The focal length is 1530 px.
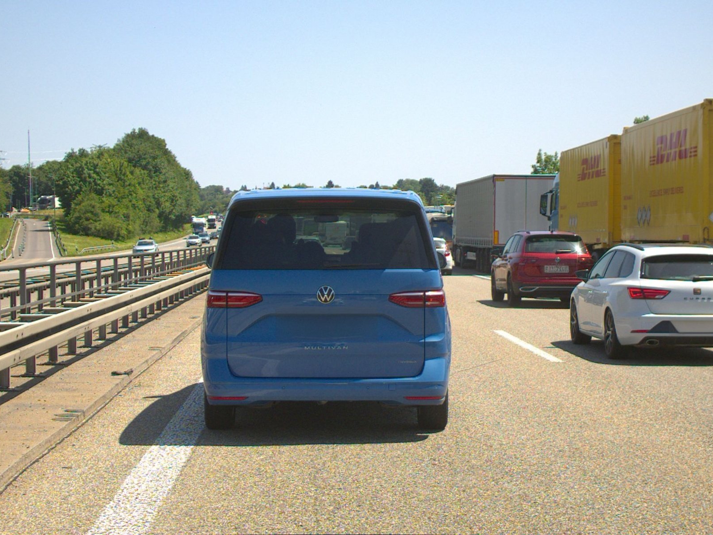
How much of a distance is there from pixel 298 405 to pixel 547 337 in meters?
12.3

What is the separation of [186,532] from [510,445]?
3.75 metres

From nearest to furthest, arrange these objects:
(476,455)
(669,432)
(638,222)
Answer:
(476,455) → (669,432) → (638,222)

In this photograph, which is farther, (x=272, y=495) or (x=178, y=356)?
(x=178, y=356)

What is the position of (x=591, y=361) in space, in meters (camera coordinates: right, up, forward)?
(2.83, -1.12, 18.40)

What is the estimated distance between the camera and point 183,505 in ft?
28.0

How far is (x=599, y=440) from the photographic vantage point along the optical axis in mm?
11226

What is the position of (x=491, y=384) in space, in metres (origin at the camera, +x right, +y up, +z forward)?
(1.36, -1.17, 15.38)

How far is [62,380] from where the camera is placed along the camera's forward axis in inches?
582

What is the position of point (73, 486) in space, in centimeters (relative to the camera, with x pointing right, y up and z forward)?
(-170, -131, 918)

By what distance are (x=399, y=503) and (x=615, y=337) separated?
11.3m

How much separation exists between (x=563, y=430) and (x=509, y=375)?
4482 millimetres

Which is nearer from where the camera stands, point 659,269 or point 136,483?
point 136,483

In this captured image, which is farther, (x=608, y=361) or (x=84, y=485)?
(x=608, y=361)

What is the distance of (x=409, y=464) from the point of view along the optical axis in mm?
10128

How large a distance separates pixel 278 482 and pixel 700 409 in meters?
5.38

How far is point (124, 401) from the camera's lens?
1369cm

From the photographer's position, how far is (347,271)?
1084 centimetres

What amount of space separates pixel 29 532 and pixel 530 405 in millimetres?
6614

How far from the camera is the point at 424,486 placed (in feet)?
30.2

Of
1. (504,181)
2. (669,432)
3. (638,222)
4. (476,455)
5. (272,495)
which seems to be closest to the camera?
(272,495)

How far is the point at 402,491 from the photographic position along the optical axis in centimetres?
905

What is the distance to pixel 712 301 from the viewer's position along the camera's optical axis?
17642 millimetres
